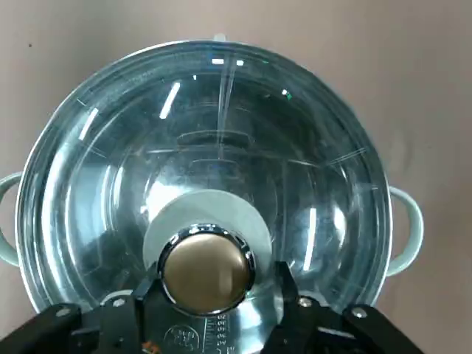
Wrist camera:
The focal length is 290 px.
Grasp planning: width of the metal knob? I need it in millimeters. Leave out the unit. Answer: 42
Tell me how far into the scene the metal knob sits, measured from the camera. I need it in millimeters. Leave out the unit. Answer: 127
